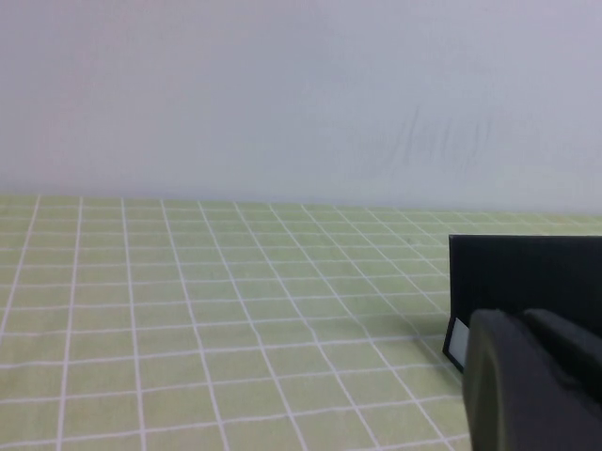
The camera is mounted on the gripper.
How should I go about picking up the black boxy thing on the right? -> Grip it firmly by its opposite sides and lift it slowly, keeping it level.
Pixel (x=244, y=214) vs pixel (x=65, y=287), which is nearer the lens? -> pixel (x=65, y=287)
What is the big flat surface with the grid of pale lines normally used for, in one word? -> Walking
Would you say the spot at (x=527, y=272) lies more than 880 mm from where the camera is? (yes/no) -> no
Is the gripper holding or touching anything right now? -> It isn't clearly holding anything, and although the dark shape at the lower right overlaps a black object in view, I can't tell whether they touch.
